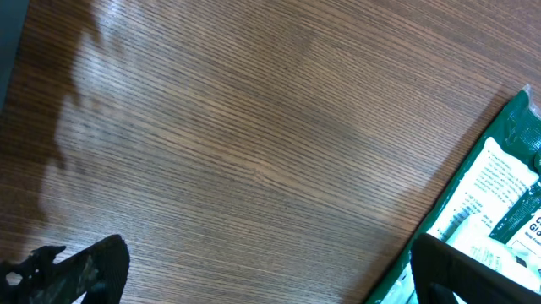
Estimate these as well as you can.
[INFO] the surface at column 477, row 178 range from camera (inches): 7.8
[INFO] the surface at column 477, row 178 distance from the surface at column 75, row 56 (inches): 10.7
[INFO] depth reading for the surface at column 38, row 39 (inches): 5.6
[INFO] the surface at column 232, row 49 distance from viewpoint (inches): 6.4
[INFO] the surface at column 390, row 45 depth (inches): 7.2
[INFO] the surface at column 75, row 56 depth estimate (inches): 5.8
